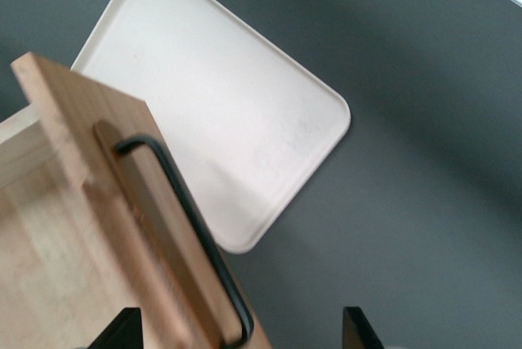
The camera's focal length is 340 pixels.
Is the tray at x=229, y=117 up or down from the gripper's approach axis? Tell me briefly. You'd move up.
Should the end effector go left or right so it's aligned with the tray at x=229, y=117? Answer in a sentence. To line up with the tray at x=229, y=117, the gripper must shift left.
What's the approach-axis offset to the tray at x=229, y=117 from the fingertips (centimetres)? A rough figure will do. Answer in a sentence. Ignoring sideways offset, the tray at x=229, y=117 is ahead of the fingertips along the gripper's axis by 35 centimetres.
